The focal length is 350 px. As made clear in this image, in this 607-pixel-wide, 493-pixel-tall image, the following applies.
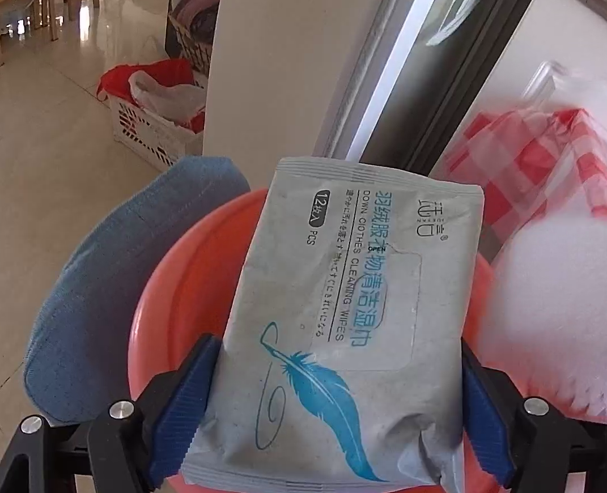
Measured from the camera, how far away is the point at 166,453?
0.214ft

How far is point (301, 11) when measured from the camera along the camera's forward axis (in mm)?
265

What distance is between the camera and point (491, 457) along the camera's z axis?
6.2 centimetres

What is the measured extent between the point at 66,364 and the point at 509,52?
61.6 centimetres

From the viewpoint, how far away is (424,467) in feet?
0.250

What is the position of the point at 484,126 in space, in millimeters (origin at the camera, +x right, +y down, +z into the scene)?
(280, -191, 471)

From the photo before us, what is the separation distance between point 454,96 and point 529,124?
0.365 m

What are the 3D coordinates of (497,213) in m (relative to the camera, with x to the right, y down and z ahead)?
(0.310, -0.053, 0.496)

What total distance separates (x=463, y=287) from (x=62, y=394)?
0.212m

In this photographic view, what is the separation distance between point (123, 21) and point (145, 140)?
4.474 ft

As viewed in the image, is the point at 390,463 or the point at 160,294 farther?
the point at 160,294

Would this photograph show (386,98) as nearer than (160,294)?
No

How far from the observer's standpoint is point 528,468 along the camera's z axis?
0.150 ft

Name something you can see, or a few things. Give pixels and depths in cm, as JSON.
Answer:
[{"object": "white laundry basket", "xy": [151, 121], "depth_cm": 78.0}, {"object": "blue cloth", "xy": [105, 280], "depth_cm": 18.1}, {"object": "orange plastic basin", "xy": [173, 302], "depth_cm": 14.5}]

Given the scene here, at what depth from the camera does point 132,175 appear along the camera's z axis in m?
0.875

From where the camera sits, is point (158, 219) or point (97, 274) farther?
point (158, 219)

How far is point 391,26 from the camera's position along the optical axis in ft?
0.691

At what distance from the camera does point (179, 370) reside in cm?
8.8
